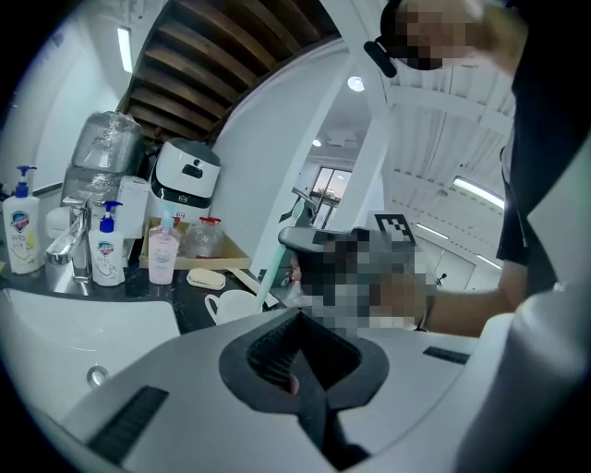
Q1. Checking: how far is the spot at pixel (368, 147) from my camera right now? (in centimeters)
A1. 131.2

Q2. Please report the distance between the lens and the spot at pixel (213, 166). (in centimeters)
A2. 102.0

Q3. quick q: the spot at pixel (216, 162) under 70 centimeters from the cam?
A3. No.

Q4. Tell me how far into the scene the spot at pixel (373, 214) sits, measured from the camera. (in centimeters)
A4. 17.0

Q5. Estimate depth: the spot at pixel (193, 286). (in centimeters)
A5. 29.7

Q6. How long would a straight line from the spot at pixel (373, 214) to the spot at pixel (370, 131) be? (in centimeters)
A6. 184.9

